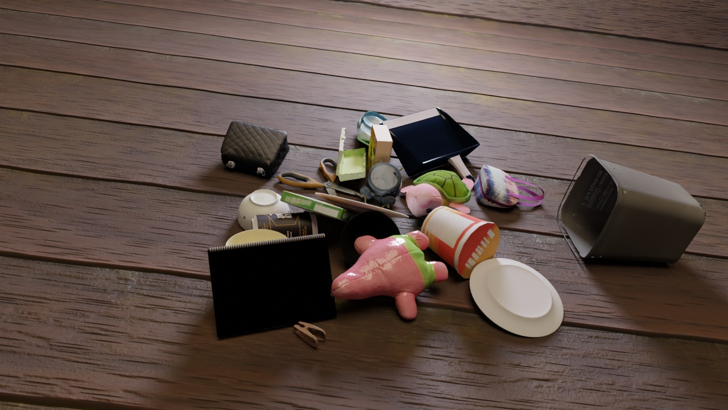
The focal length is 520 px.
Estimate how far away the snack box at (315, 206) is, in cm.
110.9
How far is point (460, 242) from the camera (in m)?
1.024
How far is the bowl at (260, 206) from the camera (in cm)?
113.6
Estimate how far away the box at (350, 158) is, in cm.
132.9
